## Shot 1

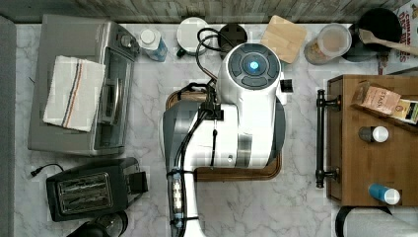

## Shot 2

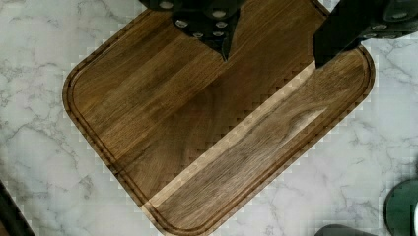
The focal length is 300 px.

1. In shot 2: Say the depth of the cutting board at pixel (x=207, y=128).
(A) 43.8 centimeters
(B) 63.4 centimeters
(A)
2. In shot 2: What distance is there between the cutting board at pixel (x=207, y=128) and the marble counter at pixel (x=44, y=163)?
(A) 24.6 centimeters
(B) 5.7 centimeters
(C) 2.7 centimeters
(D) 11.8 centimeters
(A)
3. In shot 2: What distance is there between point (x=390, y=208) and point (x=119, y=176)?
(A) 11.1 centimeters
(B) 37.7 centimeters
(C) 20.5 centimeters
(B)
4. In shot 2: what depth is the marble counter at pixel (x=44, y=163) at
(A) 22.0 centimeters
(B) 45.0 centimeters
(B)
